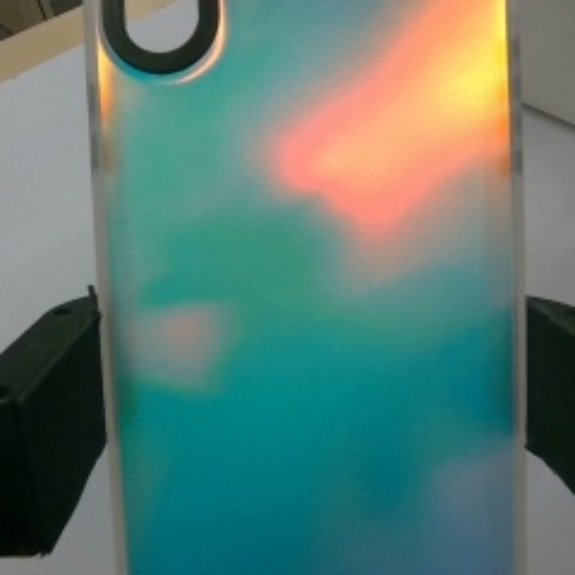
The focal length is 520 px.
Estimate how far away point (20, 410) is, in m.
0.063
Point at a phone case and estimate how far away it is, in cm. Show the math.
Location: (305, 159)
Endpoints: (101, 287), (518, 287)
Span in the image = 518 − 101 = 417 px
Physical span ≈ 6.3 cm
Distance = focal length × physical span ÷ span in the image = 520 × 6.3 ÷ 417 = 7.9 cm
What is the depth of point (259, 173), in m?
0.076
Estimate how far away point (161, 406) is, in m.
0.078
